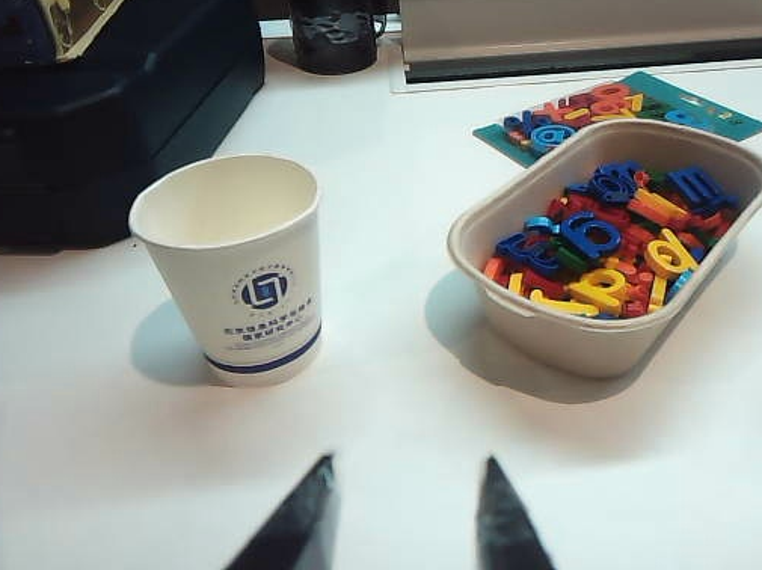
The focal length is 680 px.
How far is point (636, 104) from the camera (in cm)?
51.9
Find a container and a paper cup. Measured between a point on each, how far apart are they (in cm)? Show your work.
Container: pixel (577, 344), depth ~ 28.4 cm
Paper cup: pixel (225, 226), depth ~ 31.8 cm
Gap in the image plane ~ 16.5 cm
Depth gap = 31.8 - 28.4 = 3.4 cm
Straight-line distance = sqrt(gap in the image plane**2 + depth gap**2) = sqrt(16.5**2 + 3.4**2) = 16.8 cm
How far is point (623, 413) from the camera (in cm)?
29.2
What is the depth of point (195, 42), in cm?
46.0
